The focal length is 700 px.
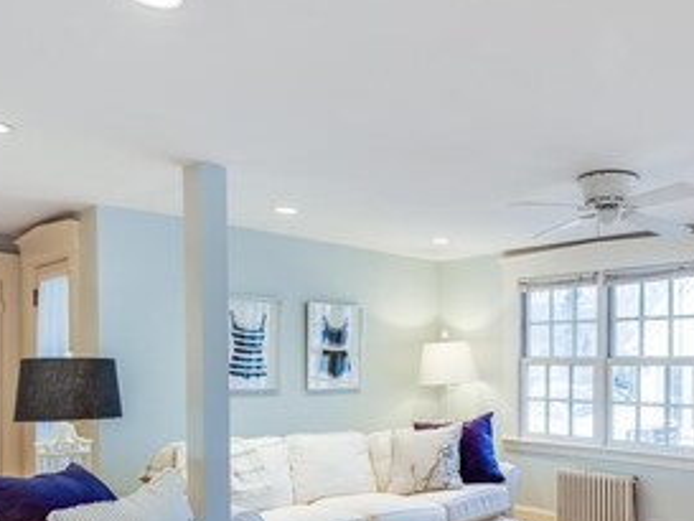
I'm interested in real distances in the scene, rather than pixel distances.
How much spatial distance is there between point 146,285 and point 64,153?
3.97 ft

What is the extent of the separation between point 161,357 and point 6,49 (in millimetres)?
2375

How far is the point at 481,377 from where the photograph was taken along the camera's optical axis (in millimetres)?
5497

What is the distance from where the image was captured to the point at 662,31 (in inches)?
71.1

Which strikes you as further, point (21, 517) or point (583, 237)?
point (583, 237)

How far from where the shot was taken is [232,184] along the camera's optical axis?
12.4ft

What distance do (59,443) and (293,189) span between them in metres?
1.78

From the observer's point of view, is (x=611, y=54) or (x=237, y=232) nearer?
(x=611, y=54)

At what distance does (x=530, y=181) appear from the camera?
3.34 metres

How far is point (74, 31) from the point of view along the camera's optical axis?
7.21 feet

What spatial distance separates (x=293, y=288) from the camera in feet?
16.9

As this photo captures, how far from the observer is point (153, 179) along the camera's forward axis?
147 inches

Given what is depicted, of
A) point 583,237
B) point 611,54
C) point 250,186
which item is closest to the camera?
point 611,54

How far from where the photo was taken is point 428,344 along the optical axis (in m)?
5.67

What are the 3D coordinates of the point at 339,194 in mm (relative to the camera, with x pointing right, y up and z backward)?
(7, 324, -3880)

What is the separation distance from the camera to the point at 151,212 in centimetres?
450

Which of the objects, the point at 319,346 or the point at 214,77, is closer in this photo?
the point at 214,77

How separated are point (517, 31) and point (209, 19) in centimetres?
78

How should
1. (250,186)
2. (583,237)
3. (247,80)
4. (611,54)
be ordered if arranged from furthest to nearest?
(583,237)
(250,186)
(247,80)
(611,54)

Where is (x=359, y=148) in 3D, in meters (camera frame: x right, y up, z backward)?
(0.09, 0.44, -3.05)

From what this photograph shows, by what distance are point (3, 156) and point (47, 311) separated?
5.63 feet

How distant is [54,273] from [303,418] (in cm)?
172

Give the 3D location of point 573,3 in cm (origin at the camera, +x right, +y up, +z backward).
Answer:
(56, 62, -173)
